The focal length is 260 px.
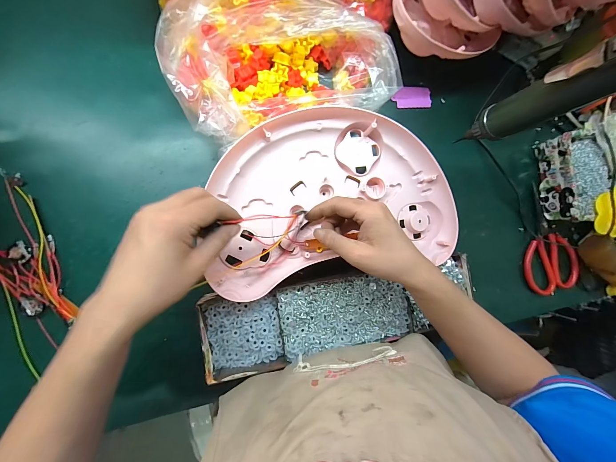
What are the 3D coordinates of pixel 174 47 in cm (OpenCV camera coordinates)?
(-15.9, -21.8, 31.1)

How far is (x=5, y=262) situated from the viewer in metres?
0.325

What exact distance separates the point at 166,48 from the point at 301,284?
1.081 ft

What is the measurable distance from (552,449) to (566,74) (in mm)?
293

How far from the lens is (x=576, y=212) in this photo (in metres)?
0.419

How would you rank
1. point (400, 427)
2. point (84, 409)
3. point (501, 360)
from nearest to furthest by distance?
1. point (400, 427)
2. point (84, 409)
3. point (501, 360)

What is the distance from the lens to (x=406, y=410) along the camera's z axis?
19.3 cm

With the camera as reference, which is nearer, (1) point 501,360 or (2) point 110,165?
(1) point 501,360

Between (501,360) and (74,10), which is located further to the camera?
(74,10)

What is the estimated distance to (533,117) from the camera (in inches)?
11.04

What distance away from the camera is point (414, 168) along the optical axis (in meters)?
0.381

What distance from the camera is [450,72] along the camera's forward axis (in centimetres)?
44.7

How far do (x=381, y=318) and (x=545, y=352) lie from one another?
0.985 m

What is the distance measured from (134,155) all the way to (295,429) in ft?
1.246

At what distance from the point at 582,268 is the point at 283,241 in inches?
21.47

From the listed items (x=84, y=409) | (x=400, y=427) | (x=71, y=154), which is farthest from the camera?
(x=71, y=154)

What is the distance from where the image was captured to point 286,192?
1.163ft

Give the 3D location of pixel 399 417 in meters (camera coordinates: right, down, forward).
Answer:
(0.067, 0.136, 0.190)

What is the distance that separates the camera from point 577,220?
420mm

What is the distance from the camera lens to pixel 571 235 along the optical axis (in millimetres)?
486

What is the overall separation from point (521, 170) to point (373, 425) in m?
0.539

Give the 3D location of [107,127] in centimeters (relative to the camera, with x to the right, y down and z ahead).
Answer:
(-27.5, -14.2, 35.9)

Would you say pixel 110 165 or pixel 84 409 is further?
pixel 110 165
